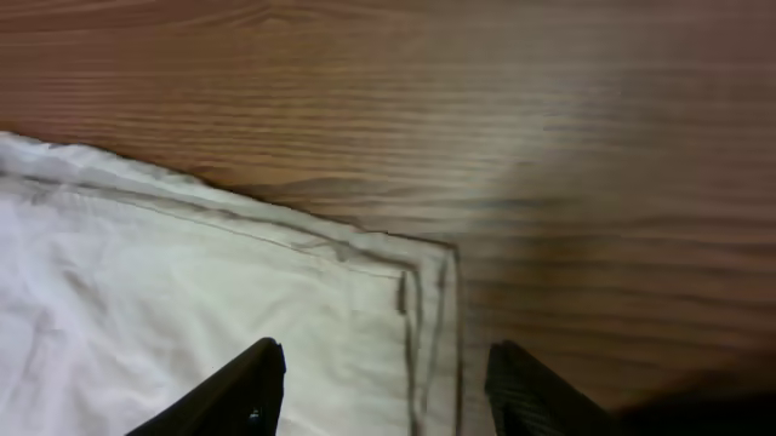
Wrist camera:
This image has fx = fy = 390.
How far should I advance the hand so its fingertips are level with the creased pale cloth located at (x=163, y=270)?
around 14.0 cm
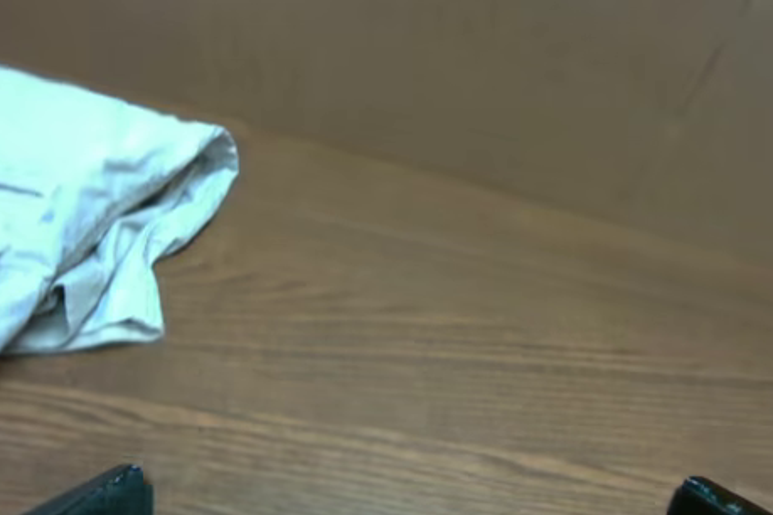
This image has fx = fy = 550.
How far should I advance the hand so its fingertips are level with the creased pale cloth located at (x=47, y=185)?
around 22.3 cm
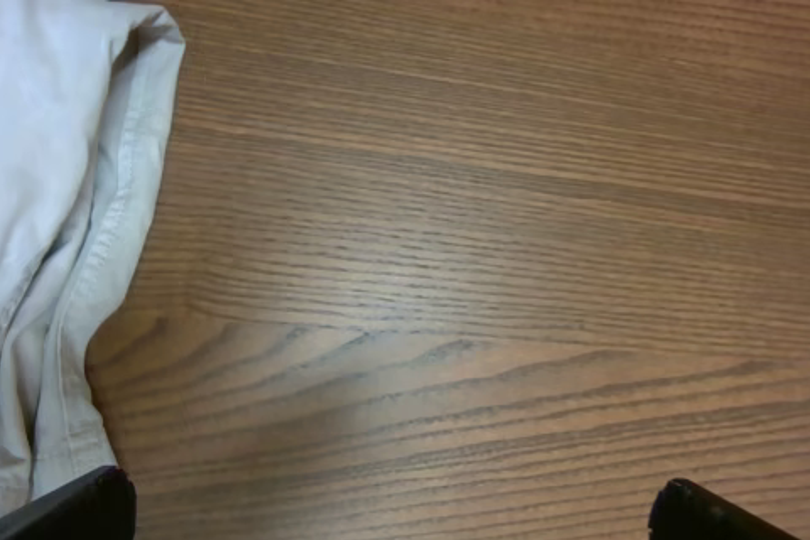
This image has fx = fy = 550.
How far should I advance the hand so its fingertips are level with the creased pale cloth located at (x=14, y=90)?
around 13.6 cm
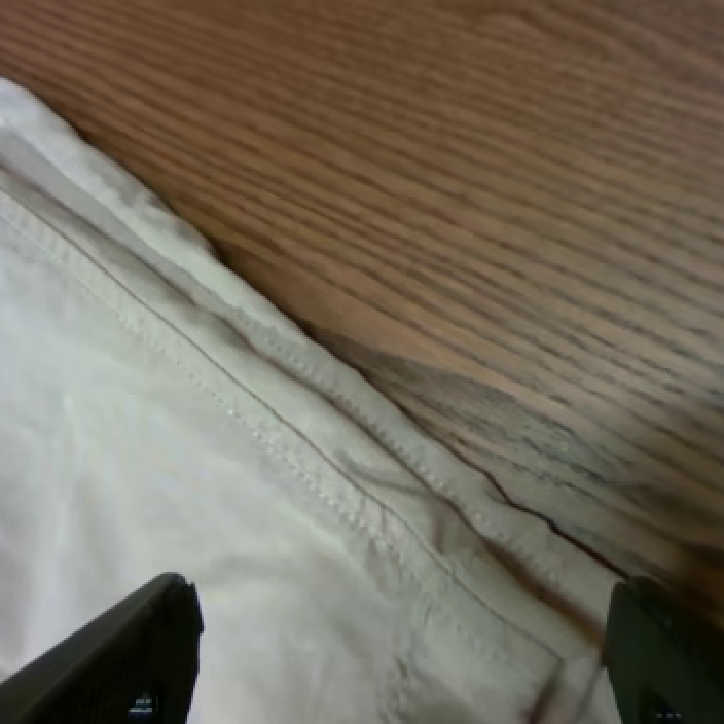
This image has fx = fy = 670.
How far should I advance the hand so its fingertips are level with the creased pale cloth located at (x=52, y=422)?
around 9.6 cm
